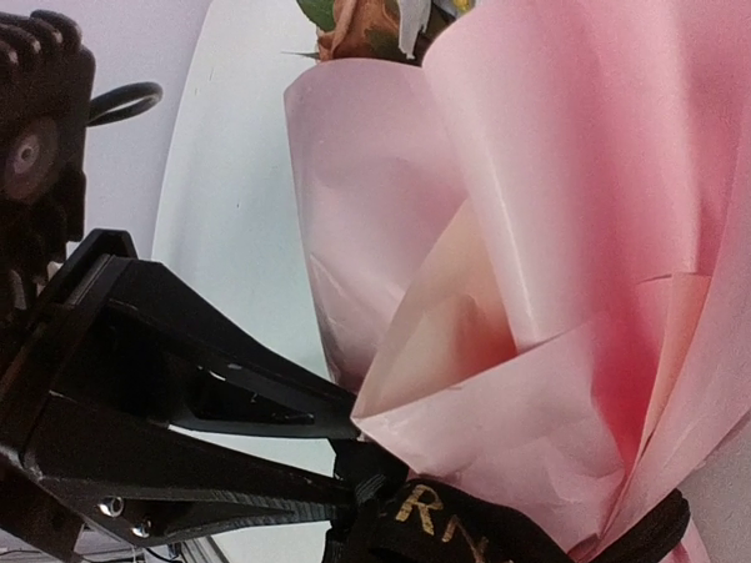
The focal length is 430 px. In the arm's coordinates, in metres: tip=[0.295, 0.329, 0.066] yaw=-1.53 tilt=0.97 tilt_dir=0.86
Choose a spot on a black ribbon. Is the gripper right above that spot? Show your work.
Black ribbon: pixel (421, 539)
Going straight down, the gripper lands at: (538, 460)
Gap right in the image ≈ 0.021 m (measured in the arm's xy plane; from this camera angle, the point appears left of the landing spot)
Gap up in the image ≈ 0.004 m
Image right, in the arm's axes = (cos(yaw), sin(yaw)) = (cos(-1.53), sin(-1.53)) = (0.041, -0.999)
Image up, in the arm's axes = (-sin(yaw), cos(yaw)) = (0.999, 0.041)
Move = gap right * image right + gap up * image up = 0.021 * (0.041, -0.999) + 0.004 * (0.999, 0.041) = (0.005, -0.021) m
New position = tip + move = (0.295, 0.329) + (0.005, -0.021) = (0.300, 0.308) m
Distance to move = sqrt(0.005^2 + (-0.021)^2) = 0.022 m
Lined up (within 0.02 m)? 0.022 >= 0.02, so no
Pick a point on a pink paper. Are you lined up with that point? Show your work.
Pink paper: pixel (557, 343)
Going straight down, the gripper lands at: (538, 460)
Gap right in the image ≈ 0.037 m
Gap up in the image ≈ 0.040 m
Image right, in the arm's axes = (cos(yaw), sin(yaw)) = (cos(-1.53), sin(-1.53)) = (0.041, -0.999)
Image up, in the arm's axes = (-sin(yaw), cos(yaw)) = (0.999, 0.041)
Move = gap right * image right + gap up * image up = 0.037 * (0.041, -0.999) + 0.040 * (0.999, 0.041) = (0.041, -0.035) m
New position = tip + move = (0.295, 0.329) + (0.041, -0.035) = (0.336, 0.294) m
Distance to move = sqrt(0.041^2 + (-0.035)^2) = 0.054 m
Lined up (within 0.02 m)? 0.054 >= 0.02, so no
